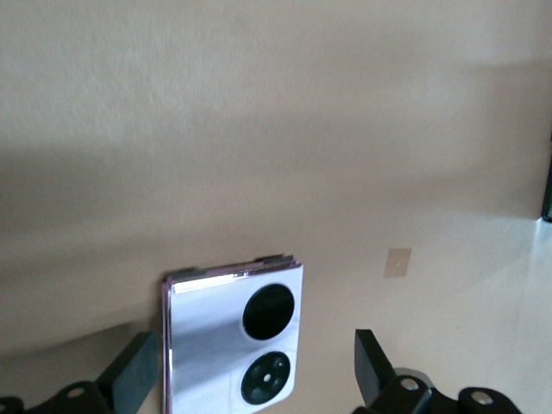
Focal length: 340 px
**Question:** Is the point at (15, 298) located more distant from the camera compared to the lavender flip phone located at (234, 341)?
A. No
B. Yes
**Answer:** A

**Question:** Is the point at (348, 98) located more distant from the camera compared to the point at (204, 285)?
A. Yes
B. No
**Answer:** A

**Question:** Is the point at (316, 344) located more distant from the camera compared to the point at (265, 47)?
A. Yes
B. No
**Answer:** A

